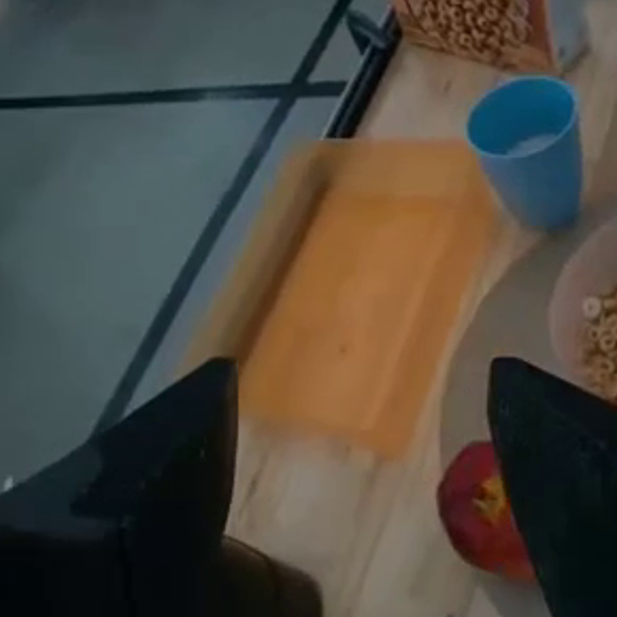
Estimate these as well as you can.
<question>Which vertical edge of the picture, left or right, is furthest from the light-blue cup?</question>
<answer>Left.</answer>
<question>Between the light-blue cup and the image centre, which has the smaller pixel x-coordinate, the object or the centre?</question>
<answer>The centre.</answer>
